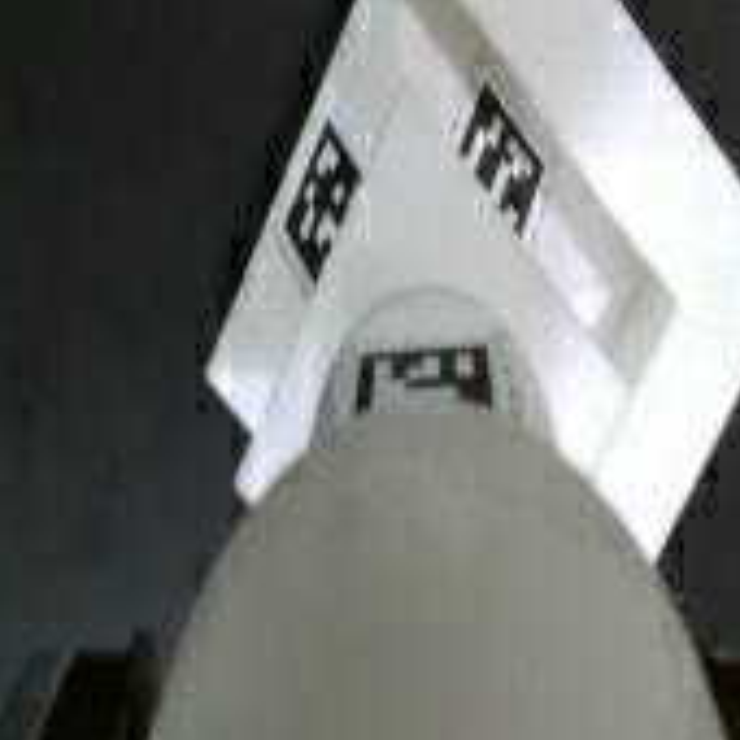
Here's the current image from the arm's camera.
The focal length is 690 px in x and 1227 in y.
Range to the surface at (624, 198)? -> 15.7 centimetres from the camera.
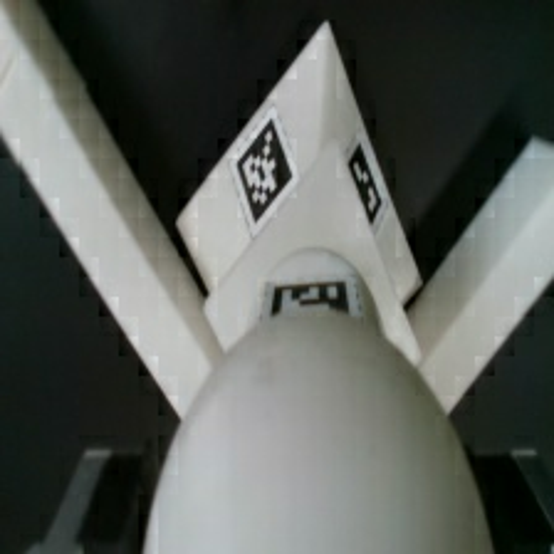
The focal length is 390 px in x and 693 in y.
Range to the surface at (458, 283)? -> 18.0 centimetres from the camera.
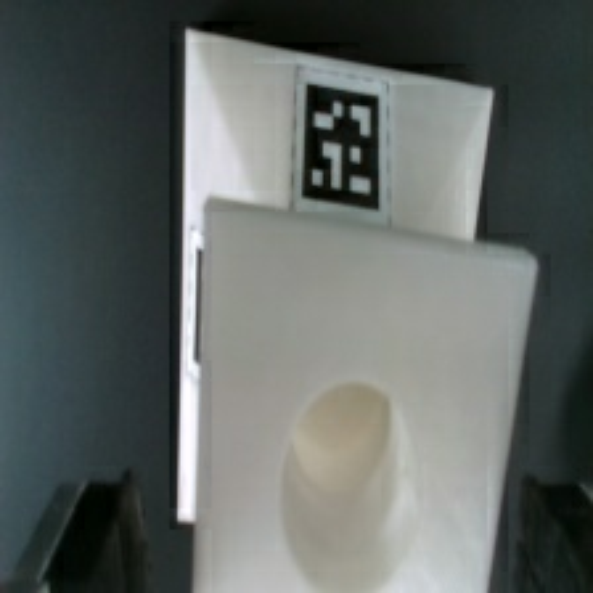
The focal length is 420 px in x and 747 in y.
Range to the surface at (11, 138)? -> 12.6 centimetres from the camera.
